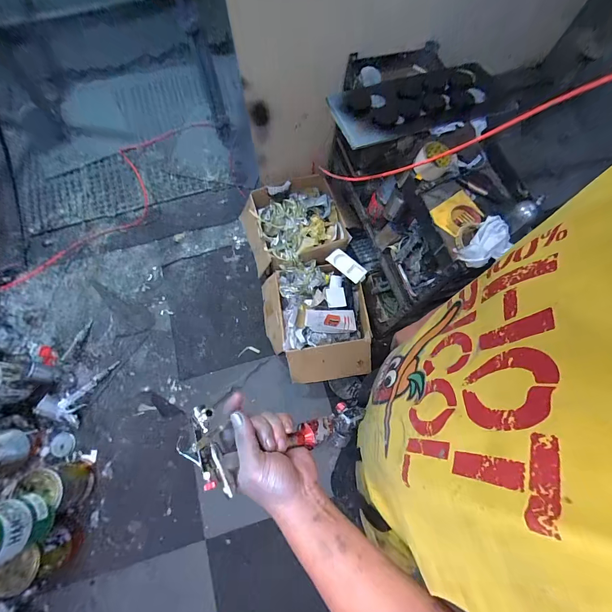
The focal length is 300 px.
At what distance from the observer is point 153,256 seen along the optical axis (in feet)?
4.925

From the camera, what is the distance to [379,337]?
4.589 feet

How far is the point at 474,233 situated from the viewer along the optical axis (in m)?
0.797

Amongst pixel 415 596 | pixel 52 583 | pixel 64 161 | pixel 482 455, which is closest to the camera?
pixel 482 455

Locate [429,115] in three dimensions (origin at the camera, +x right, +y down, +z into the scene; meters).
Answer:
(0.339, -0.522, 0.836)

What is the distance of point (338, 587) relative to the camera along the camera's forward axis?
282 mm

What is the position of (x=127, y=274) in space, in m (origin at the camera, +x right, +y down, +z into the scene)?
(-0.866, -0.151, 1.474)

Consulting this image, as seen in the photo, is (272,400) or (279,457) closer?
(279,457)

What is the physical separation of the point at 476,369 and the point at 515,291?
70 mm

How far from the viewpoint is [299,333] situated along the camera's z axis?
1.205 metres

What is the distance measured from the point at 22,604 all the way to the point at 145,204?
1670 mm

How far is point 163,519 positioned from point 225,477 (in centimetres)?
118.9

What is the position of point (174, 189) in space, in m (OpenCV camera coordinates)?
(-0.710, -0.628, 1.638)

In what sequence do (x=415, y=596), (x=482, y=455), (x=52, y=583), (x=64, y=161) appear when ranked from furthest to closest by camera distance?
(x=64, y=161) → (x=52, y=583) → (x=415, y=596) → (x=482, y=455)

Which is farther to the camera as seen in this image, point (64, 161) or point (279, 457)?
point (64, 161)

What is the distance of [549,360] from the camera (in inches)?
7.64

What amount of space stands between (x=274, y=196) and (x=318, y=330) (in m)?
0.612

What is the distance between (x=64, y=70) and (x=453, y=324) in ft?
7.665

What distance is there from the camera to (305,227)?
4.231 feet

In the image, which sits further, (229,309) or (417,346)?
(229,309)

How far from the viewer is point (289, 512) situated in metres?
0.311

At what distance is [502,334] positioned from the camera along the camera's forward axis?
0.245 meters

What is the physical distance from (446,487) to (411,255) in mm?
867
